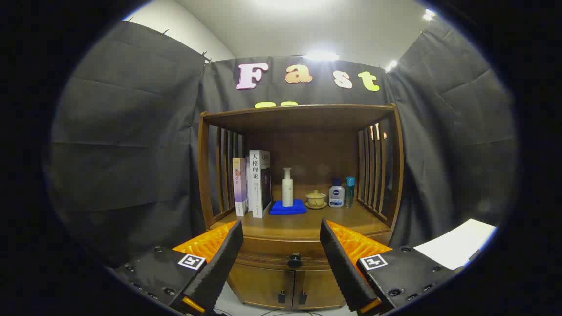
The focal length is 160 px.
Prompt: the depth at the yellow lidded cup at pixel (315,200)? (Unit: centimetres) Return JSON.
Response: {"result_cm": 58.7}

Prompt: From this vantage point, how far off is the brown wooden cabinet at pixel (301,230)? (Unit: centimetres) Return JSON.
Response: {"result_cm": 41.2}

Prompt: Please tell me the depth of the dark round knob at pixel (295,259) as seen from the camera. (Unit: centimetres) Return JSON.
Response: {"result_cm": 31.4}

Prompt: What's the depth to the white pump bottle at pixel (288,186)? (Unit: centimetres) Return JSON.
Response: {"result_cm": 62.3}

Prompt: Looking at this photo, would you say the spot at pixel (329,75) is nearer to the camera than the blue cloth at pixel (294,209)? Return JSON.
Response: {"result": false}

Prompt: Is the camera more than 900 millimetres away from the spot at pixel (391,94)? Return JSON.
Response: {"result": true}

